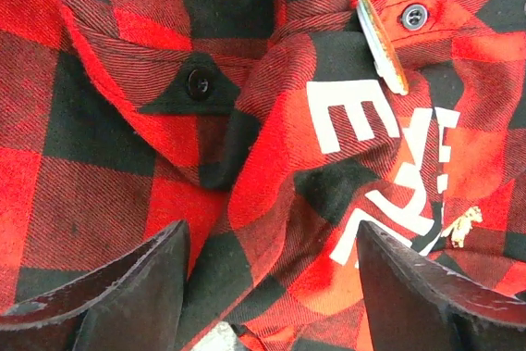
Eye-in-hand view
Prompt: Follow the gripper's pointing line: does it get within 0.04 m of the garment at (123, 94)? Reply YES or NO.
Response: NO.

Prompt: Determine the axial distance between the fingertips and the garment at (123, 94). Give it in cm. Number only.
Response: 3.7

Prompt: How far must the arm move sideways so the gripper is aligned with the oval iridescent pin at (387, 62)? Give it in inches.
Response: right 1.7

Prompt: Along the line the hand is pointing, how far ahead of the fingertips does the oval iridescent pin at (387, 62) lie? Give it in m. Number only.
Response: 0.049

